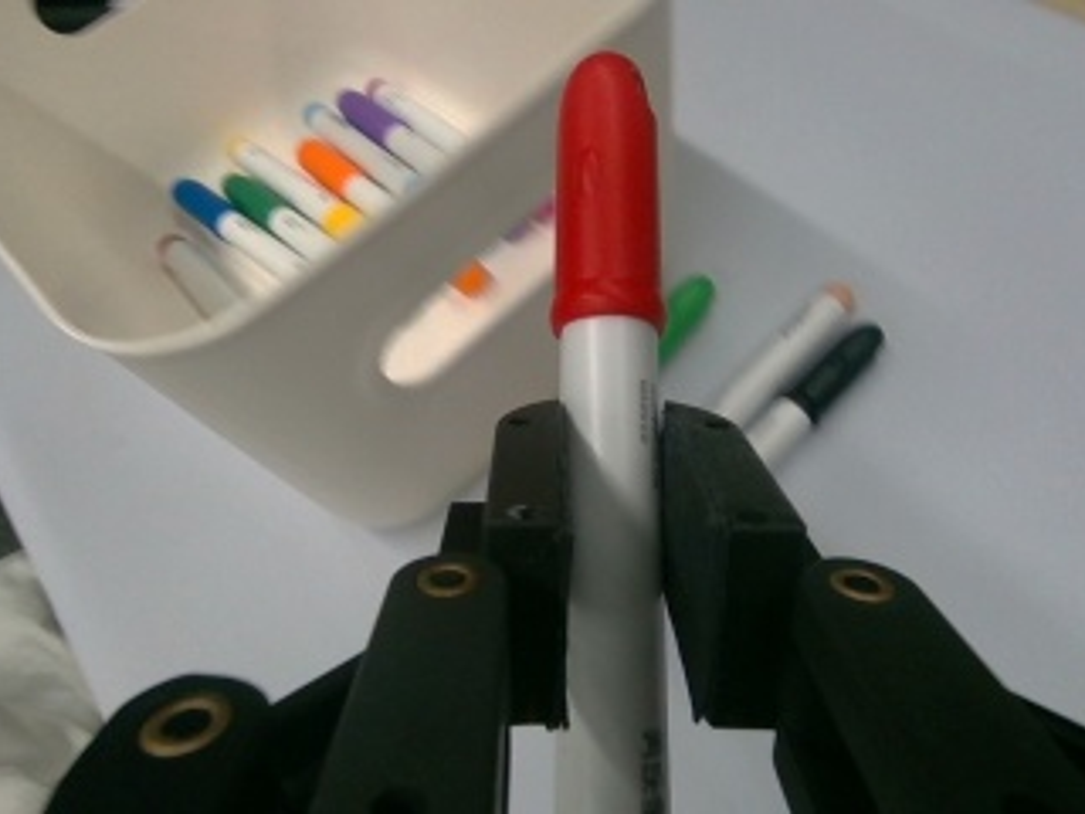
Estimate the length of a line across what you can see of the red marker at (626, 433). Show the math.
Actual size ≈ 1.1 cm
Edge pixels: (572, 434), (656, 433)
Size in the image = √((656 − 572)² + (434 − 433)²) = 84 px
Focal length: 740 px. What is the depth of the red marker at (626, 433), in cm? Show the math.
Depth = focal length × actual size / size in the image = 740 × 1.1 / 84 = 9.7 cm
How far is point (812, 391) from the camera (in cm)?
26.3
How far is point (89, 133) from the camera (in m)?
0.34
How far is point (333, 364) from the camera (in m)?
0.18
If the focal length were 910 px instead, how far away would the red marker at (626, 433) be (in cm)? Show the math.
Depth = focal length × actual size / size in the image = 910 × 1.1 / 84 = 11.9 cm
